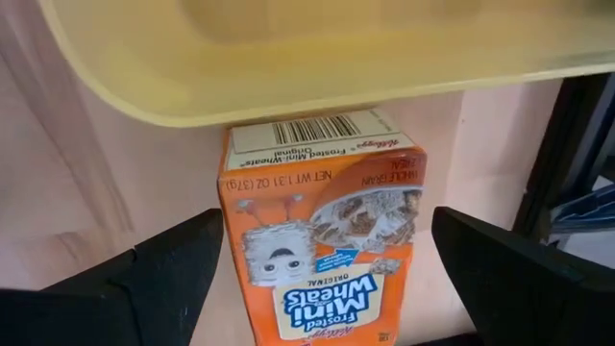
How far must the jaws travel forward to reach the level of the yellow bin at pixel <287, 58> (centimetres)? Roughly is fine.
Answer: roughly 4 centimetres
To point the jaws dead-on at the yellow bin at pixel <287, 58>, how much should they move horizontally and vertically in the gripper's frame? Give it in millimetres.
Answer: left 18 millimetres, up 54 millimetres
